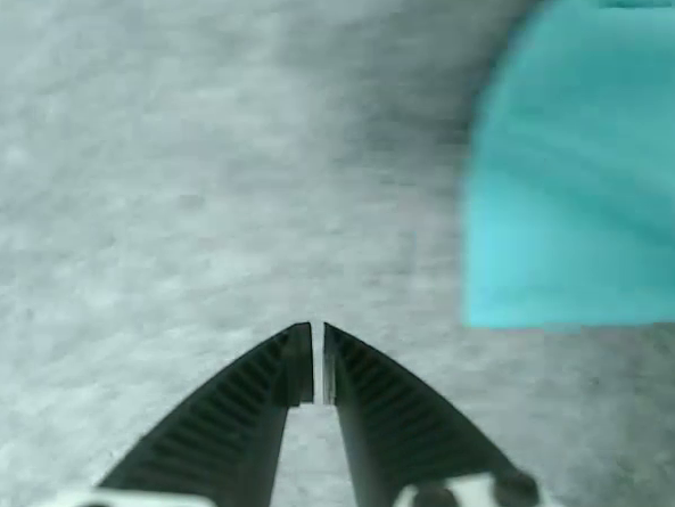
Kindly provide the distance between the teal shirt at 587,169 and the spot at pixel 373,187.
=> 7.3cm
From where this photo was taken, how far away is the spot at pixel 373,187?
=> 17.6cm
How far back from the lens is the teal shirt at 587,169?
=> 17.4cm
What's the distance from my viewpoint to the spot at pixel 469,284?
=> 19.1cm
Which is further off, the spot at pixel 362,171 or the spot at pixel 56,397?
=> The spot at pixel 56,397
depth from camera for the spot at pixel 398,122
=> 16.7cm
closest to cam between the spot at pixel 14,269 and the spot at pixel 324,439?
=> The spot at pixel 14,269
